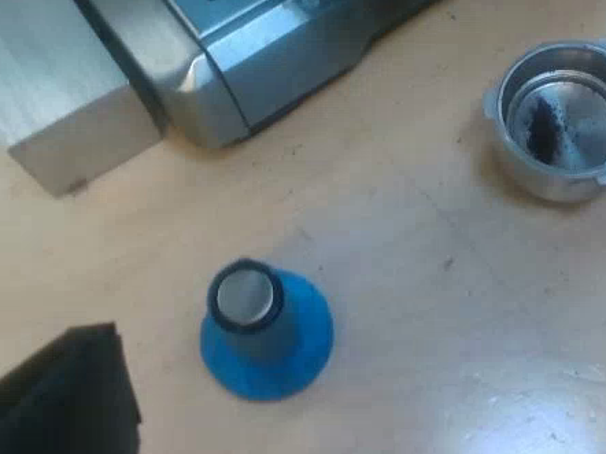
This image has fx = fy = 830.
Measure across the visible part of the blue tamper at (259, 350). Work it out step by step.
Actual size ≈ 5.0 cm
Endpoints: (243, 398), (286, 271)
Apparent size = √((286 − 243)² + (398 − 271)²) = 134 px
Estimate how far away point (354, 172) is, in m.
0.35
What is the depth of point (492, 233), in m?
0.34
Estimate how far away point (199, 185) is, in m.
0.35
